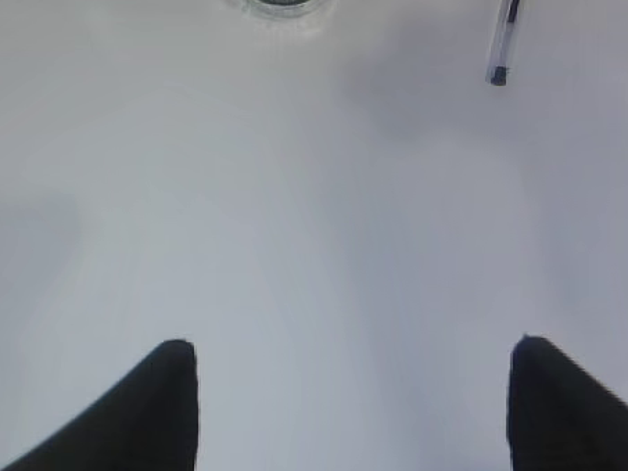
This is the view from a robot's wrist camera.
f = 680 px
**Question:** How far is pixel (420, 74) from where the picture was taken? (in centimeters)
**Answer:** 37.8

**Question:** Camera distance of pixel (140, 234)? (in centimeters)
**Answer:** 36.1

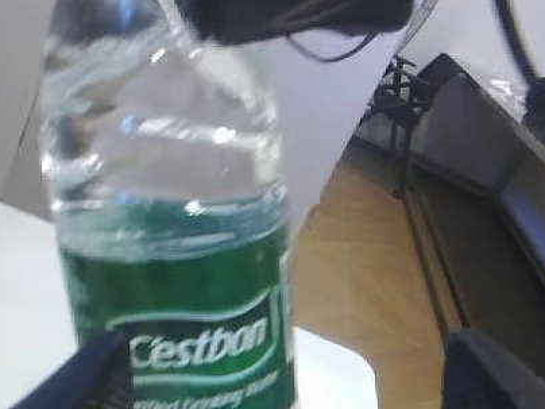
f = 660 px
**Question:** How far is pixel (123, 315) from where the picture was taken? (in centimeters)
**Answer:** 18.2

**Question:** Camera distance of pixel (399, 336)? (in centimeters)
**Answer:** 248.8

